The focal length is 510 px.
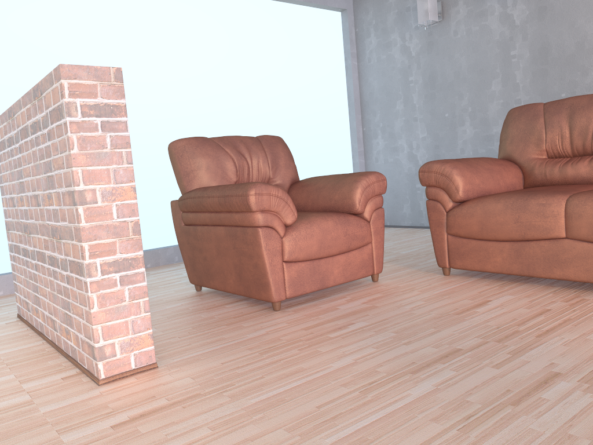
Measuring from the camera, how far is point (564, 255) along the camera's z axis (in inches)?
92.8

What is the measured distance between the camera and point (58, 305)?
2055 millimetres

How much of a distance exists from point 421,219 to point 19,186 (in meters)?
3.75

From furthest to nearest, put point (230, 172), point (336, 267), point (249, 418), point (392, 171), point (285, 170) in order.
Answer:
point (392, 171) → point (285, 170) → point (230, 172) → point (336, 267) → point (249, 418)

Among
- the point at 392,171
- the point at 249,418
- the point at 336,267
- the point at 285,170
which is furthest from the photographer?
the point at 392,171

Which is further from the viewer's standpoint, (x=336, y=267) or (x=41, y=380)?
(x=336, y=267)

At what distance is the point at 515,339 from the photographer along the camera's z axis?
71.2 inches

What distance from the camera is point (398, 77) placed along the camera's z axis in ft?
16.9

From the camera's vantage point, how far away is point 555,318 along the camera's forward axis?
6.56ft

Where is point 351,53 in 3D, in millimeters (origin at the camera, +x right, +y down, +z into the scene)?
(585, -1810, 5489)

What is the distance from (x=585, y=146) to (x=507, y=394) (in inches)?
80.1

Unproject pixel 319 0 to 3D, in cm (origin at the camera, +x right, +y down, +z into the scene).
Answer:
(24, -224, 520)

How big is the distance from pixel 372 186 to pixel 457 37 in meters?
2.48

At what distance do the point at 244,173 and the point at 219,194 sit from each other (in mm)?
582

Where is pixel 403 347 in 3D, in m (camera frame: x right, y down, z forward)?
(0.38, 0.45, 1.82)

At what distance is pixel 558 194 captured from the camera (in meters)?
2.40

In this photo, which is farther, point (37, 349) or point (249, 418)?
point (37, 349)

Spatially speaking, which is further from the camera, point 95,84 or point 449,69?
point 449,69

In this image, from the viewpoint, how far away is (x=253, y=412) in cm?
142

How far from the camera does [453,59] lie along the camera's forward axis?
15.2 feet

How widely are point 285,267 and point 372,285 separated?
0.61 m

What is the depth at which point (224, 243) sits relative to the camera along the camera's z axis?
2.63 meters

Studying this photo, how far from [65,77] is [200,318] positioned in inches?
49.9
